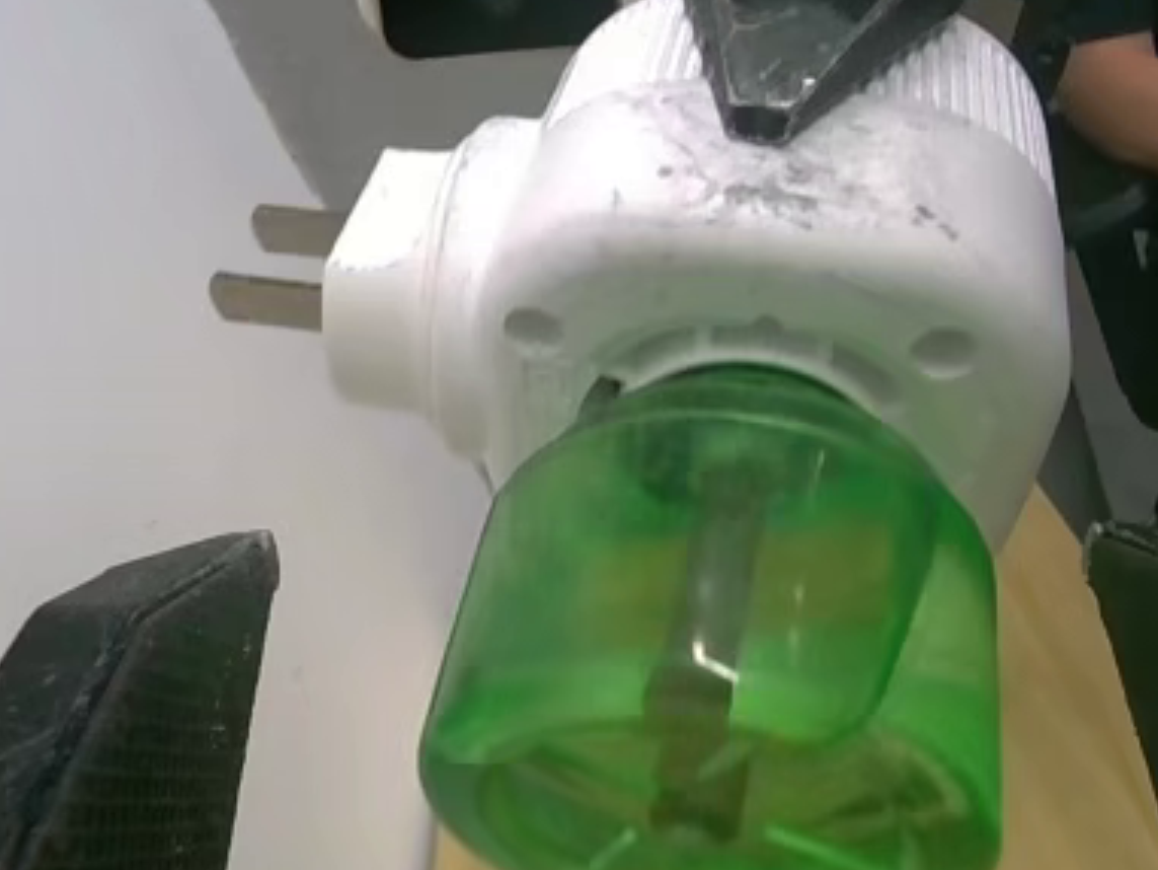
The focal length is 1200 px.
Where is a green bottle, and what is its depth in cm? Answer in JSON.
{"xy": [767, 707], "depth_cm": 8.2}
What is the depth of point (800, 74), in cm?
9.3
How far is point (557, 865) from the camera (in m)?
0.097
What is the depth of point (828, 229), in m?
0.090
